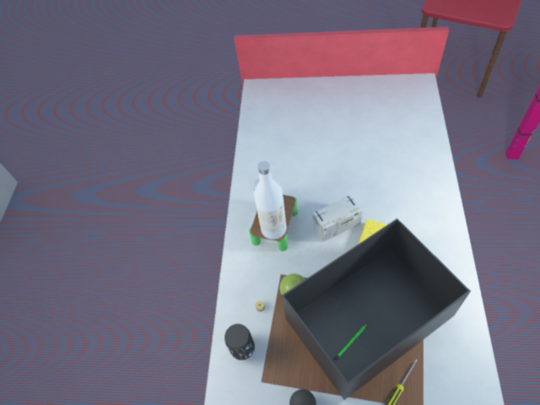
Quick one: depth of point (354, 382)? Use a full sentence.
Along the camera's viewing axis, point (354, 382) is 107 cm out.
Tell me the distance from the viewpoint to the jar located at (240, 342). Use a full sentence.
In camera coordinates, the jar located at (240, 342) has a depth of 117 cm.
Which lies at the greater depth: point (369, 79) or point (306, 284)? Use a full sentence.
Of point (369, 79) and point (306, 284), the one farther from the camera is point (369, 79).
What's the distance from my viewpoint to the box located at (337, 218)? Use a full sentence.
The box located at (337, 218) is at a depth of 138 cm.
Report the point-to-point distance between the box located at (337, 218) and the jar located at (240, 342). Use a full sentence.
From the box located at (337, 218) to the jar located at (240, 342) it is 46 cm.
